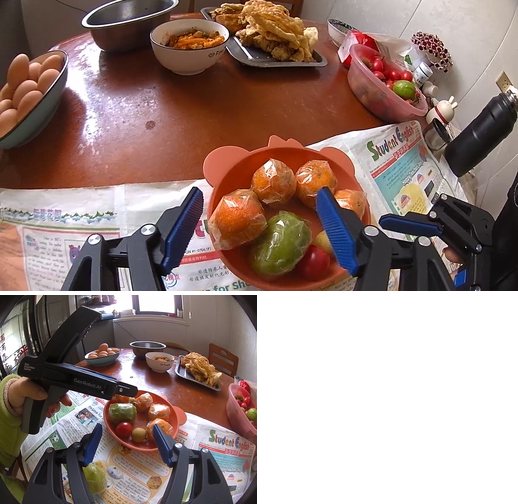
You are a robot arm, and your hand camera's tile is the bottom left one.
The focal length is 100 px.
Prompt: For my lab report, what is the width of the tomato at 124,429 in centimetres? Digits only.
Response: 3.1

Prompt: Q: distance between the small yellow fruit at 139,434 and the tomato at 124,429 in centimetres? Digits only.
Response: 2.7

